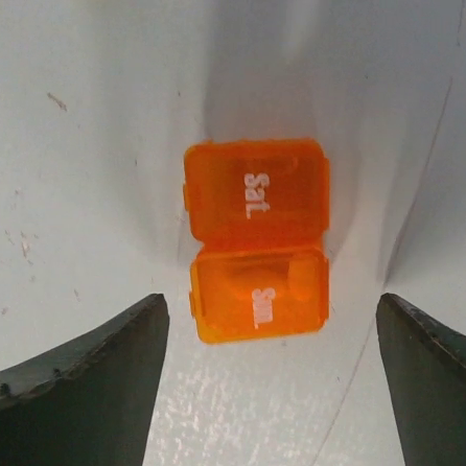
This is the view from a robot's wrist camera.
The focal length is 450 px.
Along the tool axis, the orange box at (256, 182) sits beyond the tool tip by 1.2 centimetres.
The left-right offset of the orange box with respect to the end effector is 0.4 centimetres to the left.
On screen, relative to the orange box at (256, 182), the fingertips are lower.
